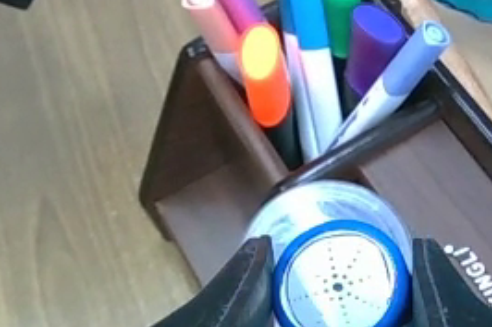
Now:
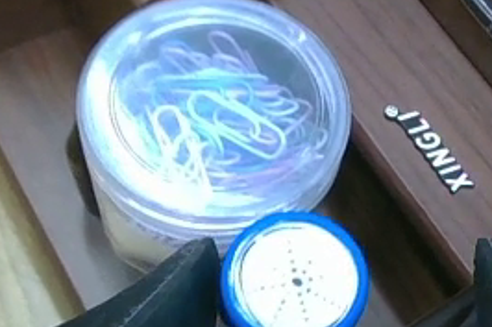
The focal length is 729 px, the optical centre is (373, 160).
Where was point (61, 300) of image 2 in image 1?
out of view
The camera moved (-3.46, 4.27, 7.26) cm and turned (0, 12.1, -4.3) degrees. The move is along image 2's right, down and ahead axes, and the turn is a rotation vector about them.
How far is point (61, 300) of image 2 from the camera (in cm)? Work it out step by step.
In image 1: out of view, so can't triangulate
Estimated depth ≈ 26.6 cm
